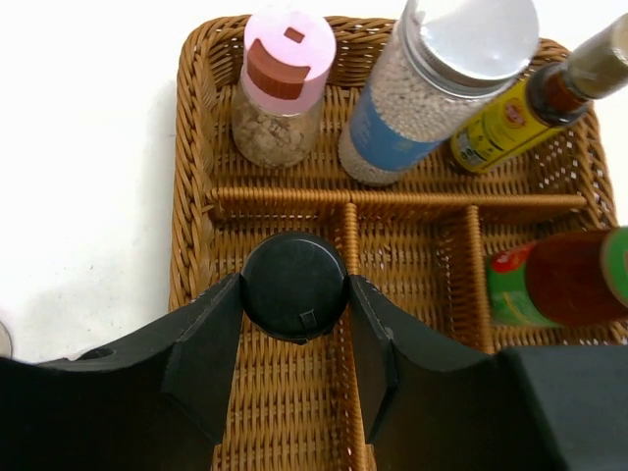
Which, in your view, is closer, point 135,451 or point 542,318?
point 135,451

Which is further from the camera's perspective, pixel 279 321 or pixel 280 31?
pixel 280 31

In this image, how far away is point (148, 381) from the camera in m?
0.062

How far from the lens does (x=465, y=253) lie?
259 millimetres

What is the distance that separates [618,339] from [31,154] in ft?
1.396

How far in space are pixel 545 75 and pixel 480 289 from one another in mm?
128

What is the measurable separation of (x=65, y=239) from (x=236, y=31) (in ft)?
0.610

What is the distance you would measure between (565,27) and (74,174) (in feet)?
1.509

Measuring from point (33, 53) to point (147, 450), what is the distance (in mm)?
338

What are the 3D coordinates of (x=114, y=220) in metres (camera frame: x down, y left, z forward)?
(-0.015, 0.139, 0.275)

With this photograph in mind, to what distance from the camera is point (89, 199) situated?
275mm

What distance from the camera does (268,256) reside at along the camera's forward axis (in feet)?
0.459

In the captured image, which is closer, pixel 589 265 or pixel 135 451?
pixel 135 451

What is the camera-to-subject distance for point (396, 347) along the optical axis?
7.7 cm

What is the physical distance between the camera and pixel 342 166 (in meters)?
0.295

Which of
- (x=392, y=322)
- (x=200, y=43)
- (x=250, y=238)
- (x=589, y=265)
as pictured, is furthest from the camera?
(x=250, y=238)

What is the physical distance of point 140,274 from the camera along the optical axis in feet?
0.889

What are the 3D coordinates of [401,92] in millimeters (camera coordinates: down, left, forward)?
(-71, -46, 183)

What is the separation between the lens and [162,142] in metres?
0.291

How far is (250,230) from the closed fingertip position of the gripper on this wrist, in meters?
0.138

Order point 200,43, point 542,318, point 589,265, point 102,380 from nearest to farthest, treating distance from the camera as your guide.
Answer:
1. point 102,380
2. point 589,265
3. point 542,318
4. point 200,43

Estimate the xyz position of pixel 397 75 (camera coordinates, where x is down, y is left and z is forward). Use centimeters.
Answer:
(-7.8, -4.3, 17.9)

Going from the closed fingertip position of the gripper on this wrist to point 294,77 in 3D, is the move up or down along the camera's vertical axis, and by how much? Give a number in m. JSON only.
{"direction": "up", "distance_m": 0.098}

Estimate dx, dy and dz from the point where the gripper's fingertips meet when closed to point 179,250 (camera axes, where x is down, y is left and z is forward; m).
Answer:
(-0.011, 0.068, 0.069)

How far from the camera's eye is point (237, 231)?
0.278 metres

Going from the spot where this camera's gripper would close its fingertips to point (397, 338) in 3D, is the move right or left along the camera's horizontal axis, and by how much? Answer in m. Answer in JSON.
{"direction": "right", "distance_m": 0.025}

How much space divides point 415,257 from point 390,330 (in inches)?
8.49
